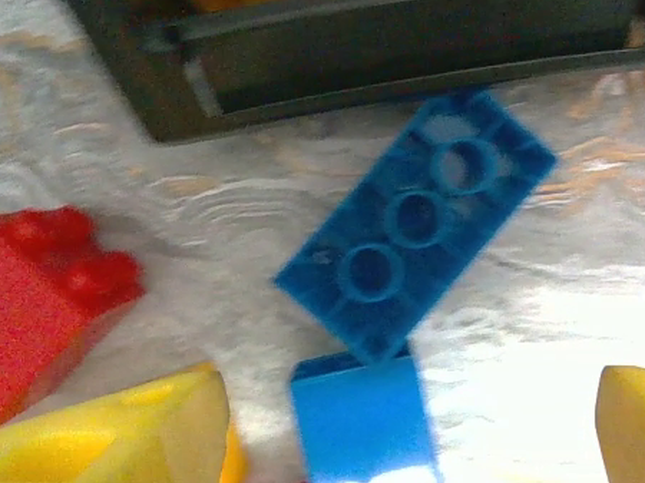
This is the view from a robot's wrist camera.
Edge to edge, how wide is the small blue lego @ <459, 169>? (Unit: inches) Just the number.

1.2

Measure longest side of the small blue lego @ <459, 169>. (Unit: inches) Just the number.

2.5

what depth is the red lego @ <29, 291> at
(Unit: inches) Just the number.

4.5

